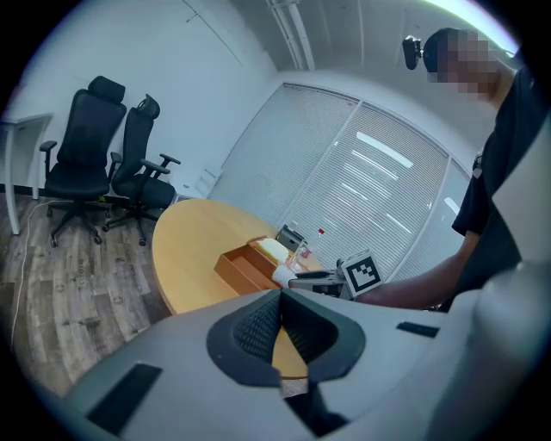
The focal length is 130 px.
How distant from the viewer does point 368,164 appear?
95.7 cm

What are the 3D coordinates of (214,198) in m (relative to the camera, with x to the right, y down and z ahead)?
(-0.815, -0.303, 1.579)

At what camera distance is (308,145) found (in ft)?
3.804

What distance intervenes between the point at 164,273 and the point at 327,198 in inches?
45.13

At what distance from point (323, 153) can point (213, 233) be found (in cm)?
116.1

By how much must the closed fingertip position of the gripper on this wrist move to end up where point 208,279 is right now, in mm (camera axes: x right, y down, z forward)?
(-169, 82, 159)

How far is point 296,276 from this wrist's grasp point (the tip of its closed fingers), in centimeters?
21.6

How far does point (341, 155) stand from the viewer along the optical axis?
1.043 meters

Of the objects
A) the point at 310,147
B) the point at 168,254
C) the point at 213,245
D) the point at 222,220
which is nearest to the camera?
the point at 168,254

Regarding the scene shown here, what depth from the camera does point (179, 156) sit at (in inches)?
48.64

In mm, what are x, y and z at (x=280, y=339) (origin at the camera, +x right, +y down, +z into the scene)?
(6, 259, 226)

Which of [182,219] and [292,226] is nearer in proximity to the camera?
[182,219]

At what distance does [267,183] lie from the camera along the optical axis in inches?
51.30

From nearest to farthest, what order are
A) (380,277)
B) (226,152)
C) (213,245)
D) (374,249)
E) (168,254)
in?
1. (380,277)
2. (168,254)
3. (213,245)
4. (374,249)
5. (226,152)

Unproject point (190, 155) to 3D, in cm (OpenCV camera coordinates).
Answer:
(-107.6, -82.4, 133.2)

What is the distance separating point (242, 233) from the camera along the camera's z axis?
1.991 ft

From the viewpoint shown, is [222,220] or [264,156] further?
[264,156]

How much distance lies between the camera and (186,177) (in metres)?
1.478

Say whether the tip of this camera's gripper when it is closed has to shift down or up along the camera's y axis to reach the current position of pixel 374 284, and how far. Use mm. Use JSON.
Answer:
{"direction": "down", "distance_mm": 61}

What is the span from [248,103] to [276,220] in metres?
1.591

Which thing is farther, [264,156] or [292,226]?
[264,156]

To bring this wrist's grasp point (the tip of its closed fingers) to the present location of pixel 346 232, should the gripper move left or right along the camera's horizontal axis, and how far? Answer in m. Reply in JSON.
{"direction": "right", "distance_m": 0.572}

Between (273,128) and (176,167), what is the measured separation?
127.0cm

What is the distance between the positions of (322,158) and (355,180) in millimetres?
361

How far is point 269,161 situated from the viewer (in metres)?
1.308

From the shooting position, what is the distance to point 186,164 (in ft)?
4.478

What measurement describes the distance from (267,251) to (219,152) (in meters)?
1.731
